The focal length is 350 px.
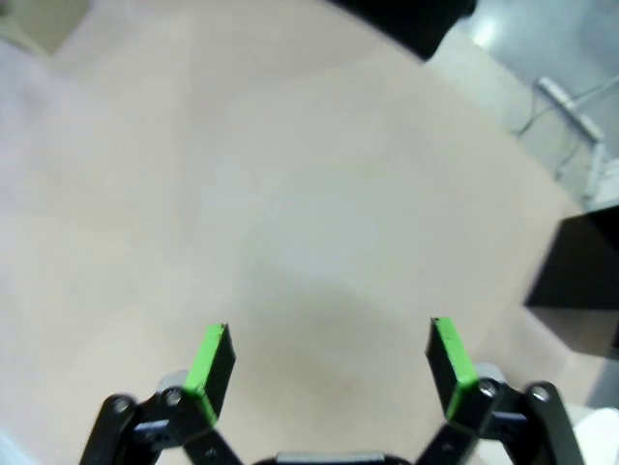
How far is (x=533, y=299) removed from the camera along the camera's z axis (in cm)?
30.5

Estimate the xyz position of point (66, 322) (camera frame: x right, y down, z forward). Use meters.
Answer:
(-0.228, 0.075, 0.270)

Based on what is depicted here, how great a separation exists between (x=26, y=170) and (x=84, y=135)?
79mm

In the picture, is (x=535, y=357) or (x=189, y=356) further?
(x=535, y=357)

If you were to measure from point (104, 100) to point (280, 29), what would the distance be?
0.19 metres

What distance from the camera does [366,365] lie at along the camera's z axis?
11.58 inches

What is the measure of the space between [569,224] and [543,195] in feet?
0.15

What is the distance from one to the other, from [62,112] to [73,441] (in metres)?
0.34

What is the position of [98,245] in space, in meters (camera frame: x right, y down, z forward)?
(-0.190, 0.004, 0.280)

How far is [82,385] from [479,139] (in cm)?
46.1

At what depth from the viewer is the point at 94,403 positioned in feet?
0.87

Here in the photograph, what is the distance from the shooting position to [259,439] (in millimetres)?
279

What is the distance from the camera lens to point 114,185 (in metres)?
0.29

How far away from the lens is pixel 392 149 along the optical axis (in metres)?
0.31

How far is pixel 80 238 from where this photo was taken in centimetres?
27.8

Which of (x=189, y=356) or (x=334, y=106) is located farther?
(x=334, y=106)

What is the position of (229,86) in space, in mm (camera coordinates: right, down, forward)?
(-75, -144, 304)

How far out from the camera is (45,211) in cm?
27.6

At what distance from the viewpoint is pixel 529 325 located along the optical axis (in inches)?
12.33

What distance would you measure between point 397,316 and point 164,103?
0.949 feet

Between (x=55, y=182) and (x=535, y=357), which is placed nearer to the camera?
(x=55, y=182)
